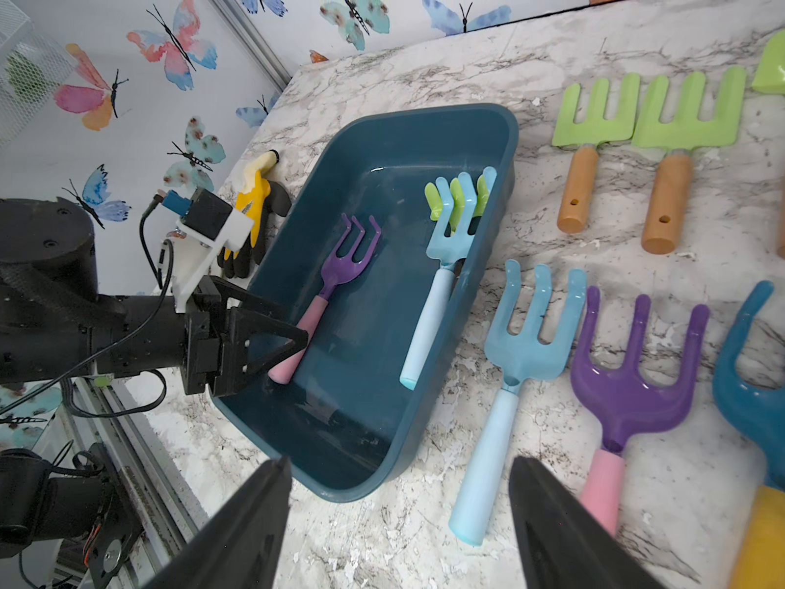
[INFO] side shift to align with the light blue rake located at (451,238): 5.8 centimetres to the right.
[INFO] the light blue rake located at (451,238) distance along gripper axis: 25.4 centimetres.
